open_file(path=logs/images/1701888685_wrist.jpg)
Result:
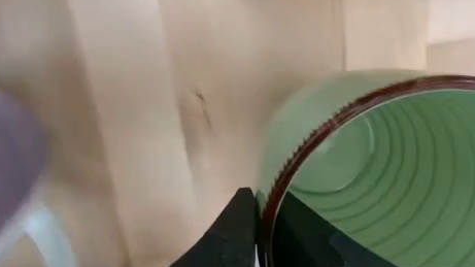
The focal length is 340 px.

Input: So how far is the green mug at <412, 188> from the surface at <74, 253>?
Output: ~0.179m
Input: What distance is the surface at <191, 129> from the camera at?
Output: ~0.177m
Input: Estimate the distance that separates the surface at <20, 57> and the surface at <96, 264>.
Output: ~0.119m
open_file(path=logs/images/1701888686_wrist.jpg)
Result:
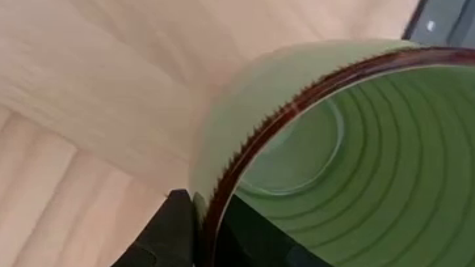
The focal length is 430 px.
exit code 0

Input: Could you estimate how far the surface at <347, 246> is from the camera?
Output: ~0.155m
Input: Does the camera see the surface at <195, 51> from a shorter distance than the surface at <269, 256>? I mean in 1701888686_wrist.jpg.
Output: no
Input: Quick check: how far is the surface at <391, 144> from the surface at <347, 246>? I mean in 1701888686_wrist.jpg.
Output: ~0.039m
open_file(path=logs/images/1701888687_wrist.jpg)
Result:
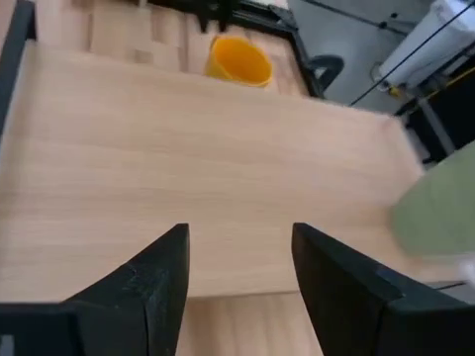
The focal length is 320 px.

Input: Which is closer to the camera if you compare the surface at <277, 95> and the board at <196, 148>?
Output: the board at <196, 148>
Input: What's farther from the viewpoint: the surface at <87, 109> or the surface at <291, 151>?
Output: the surface at <291, 151>
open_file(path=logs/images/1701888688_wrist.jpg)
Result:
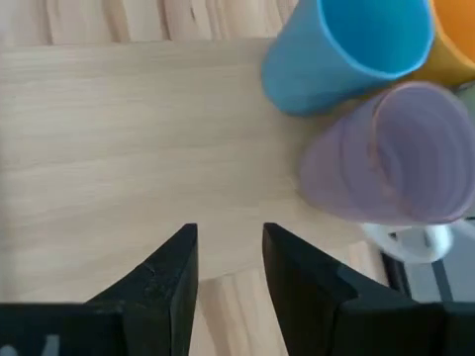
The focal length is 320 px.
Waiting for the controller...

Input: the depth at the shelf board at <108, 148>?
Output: ~0.232m
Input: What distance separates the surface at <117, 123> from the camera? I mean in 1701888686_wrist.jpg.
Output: ~0.186m
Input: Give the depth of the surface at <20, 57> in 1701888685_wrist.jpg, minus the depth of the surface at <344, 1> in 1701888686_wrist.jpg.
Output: -0.100m
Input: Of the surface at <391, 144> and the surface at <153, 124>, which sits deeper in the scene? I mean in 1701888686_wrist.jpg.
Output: the surface at <153, 124>
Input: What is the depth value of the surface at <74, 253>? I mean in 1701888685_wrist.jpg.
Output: ~0.185m
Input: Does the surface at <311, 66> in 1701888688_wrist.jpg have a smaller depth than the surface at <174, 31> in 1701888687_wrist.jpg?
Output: yes
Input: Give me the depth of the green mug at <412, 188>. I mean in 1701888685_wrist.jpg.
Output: ~0.142m
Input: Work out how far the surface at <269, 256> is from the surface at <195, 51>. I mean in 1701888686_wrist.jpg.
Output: ~0.148m
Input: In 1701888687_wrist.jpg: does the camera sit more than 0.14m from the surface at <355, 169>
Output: yes
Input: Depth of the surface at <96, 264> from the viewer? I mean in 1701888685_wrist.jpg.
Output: ~0.188m
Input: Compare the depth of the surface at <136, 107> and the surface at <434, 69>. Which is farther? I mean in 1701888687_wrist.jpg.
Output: the surface at <434, 69>
